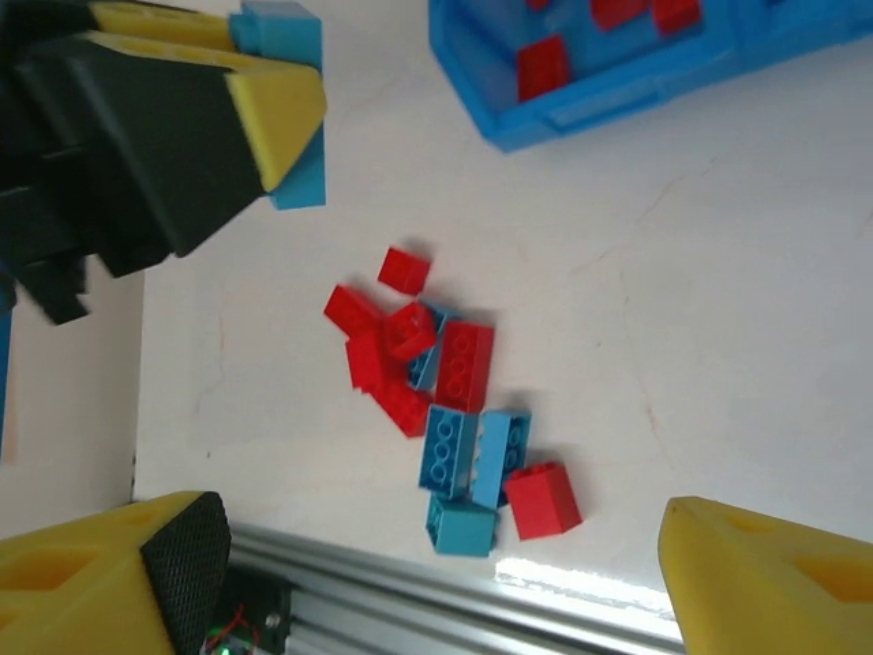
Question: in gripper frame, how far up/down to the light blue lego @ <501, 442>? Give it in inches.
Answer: down 6.1 inches

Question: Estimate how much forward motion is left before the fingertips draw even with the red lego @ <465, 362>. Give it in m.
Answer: 0.270 metres

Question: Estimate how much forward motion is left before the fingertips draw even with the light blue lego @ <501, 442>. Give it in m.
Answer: 0.215 metres

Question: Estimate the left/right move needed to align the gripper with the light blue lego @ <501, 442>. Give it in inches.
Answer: right 1.6 inches

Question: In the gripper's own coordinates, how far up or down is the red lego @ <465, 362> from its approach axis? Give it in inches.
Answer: down 5.0 inches

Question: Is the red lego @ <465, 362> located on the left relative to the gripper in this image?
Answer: no

